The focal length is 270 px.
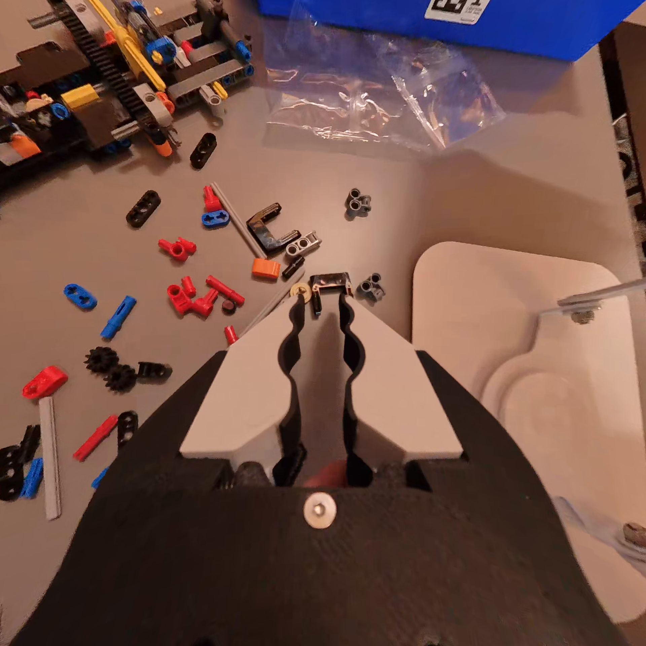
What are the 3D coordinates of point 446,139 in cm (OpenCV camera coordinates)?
(9.0, -13.3, 19.7)

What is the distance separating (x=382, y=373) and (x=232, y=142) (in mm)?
173

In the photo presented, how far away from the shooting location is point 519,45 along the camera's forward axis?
215 millimetres

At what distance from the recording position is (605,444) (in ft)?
0.57

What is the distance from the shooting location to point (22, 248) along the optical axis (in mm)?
142

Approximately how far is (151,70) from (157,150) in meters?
0.04

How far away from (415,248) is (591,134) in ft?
0.64

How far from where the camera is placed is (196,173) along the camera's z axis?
0.16m

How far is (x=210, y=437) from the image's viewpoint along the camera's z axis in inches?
2.59

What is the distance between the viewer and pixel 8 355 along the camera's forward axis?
134 millimetres

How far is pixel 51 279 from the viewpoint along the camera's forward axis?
0.14 meters

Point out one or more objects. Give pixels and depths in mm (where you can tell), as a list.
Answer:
- tan bush (300,290)
- small black bracket (329,282): 162 mm
- part-built model (115,70)
- clear plastic bag (367,94)

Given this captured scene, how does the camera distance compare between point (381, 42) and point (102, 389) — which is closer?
point (102, 389)

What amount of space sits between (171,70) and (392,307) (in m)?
0.20

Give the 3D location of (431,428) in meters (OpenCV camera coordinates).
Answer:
(0.027, 0.027, 0.068)

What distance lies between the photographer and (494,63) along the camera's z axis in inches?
8.57

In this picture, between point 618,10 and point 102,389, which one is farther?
point 618,10

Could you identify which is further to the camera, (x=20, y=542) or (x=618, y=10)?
(x=618, y=10)
